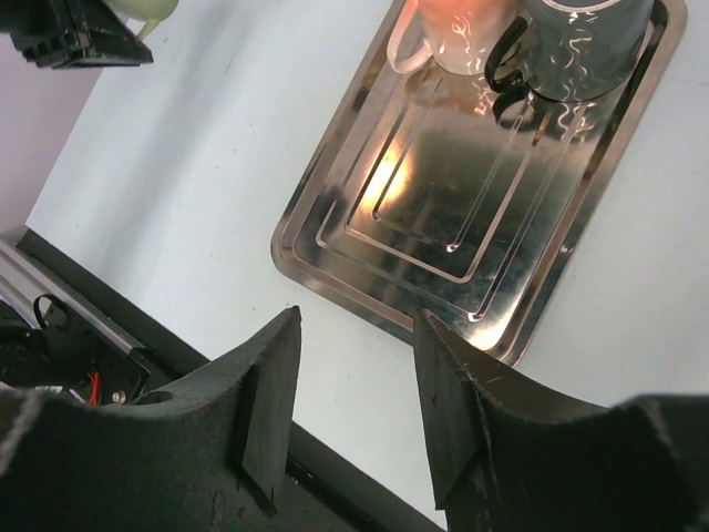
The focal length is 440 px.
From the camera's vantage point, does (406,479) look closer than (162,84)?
Yes

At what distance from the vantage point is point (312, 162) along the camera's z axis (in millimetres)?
443

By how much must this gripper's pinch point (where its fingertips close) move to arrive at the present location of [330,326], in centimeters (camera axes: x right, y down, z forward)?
(-2.5, 3.6, 25.3)

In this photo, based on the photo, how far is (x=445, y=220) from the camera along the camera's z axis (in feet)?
1.241

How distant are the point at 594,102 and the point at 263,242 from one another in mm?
328

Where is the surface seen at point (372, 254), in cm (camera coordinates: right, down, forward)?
(1.2, -1.4, 39.9)

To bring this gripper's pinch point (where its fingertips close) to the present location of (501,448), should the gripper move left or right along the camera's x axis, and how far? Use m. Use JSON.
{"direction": "right", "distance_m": 0.021}

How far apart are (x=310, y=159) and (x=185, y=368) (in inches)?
10.27

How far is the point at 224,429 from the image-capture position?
67mm

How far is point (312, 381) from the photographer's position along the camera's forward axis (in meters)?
0.397

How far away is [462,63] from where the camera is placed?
1.267 feet

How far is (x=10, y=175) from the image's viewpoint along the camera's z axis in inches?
25.12

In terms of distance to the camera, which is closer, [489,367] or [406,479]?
[489,367]

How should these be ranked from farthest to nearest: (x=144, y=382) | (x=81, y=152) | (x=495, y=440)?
(x=81, y=152) > (x=144, y=382) > (x=495, y=440)

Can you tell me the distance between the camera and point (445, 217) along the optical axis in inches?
14.91

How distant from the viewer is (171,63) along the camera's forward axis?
58.2cm

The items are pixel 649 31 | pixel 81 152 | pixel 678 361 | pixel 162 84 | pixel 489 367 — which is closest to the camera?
pixel 489 367

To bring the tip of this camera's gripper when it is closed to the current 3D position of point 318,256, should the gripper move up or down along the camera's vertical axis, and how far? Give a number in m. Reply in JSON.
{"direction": "up", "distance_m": 0.029}

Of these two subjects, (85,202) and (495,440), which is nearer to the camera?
(495,440)

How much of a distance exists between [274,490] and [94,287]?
553mm

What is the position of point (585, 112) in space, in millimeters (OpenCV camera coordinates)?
(184, -128, 349)

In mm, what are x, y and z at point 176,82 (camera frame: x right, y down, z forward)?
(-242, -248, 569)

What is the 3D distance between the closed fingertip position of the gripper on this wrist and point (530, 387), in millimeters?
76

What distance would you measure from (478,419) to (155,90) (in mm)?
651

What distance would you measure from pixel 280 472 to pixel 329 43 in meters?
0.470

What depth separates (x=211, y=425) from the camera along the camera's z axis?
0.201 ft

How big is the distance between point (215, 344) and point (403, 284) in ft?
0.699
